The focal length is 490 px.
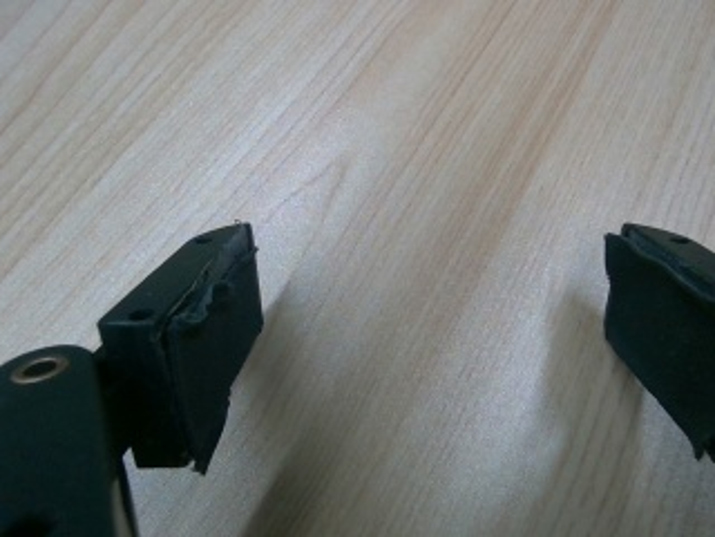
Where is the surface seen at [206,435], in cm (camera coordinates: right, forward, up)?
(-2.2, 7.3, -2.4)

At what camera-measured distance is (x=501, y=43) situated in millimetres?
133

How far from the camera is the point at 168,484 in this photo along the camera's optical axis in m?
0.092

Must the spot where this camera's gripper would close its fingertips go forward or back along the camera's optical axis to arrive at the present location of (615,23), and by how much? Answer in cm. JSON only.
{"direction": "forward", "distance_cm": 2.3}

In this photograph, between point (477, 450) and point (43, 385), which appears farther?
point (477, 450)

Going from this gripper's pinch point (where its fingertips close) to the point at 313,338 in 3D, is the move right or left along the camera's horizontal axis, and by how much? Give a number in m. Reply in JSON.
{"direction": "left", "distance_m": 0.029}

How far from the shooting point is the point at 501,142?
0.119 meters

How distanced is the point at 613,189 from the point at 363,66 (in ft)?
0.240

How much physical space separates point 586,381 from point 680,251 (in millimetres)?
34

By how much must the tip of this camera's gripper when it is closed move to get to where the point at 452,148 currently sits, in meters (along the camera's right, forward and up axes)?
(0.004, 0.009, 0.032)

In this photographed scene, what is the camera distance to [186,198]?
0.119 metres

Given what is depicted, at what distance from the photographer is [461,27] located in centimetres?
13.6

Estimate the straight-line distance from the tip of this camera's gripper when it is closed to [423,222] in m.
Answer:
0.014

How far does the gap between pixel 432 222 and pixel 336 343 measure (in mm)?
35

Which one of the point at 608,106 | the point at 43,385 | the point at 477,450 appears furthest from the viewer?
the point at 608,106

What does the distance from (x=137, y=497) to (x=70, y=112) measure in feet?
0.320

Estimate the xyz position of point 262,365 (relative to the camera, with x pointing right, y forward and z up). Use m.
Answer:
(-0.019, 0.102, -0.020)

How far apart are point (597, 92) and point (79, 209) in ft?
0.438

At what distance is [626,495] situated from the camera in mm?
86

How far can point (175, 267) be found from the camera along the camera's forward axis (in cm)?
7.9

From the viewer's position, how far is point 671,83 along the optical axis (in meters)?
0.123

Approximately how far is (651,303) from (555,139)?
0.058 m

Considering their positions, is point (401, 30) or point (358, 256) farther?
point (401, 30)

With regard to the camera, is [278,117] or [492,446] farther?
[278,117]

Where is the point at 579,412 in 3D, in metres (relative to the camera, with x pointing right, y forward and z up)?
(0.044, 0.092, -0.029)

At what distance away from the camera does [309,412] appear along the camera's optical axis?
3.81 inches

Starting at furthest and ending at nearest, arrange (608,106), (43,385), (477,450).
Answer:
1. (608,106)
2. (477,450)
3. (43,385)
